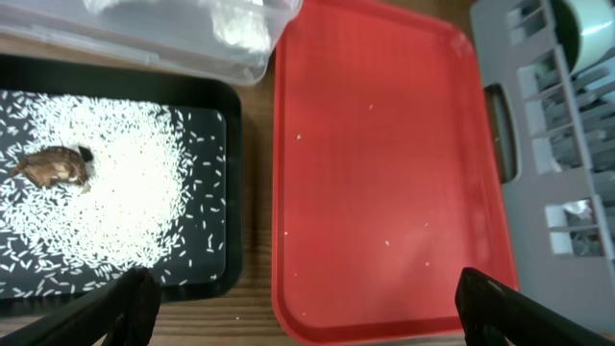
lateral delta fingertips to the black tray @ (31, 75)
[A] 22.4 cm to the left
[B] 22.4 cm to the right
A

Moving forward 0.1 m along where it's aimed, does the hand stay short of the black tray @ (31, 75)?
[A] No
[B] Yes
B

